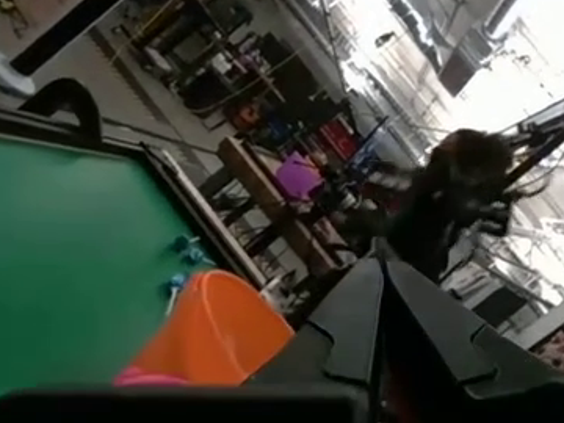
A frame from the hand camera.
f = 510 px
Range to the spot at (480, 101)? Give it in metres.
4.29 meters
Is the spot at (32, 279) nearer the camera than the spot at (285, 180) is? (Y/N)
Y
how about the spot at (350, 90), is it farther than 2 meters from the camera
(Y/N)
Y
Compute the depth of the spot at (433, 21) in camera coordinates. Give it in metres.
4.35 meters
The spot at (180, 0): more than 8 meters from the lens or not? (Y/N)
N
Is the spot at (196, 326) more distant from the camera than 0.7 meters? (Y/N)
N
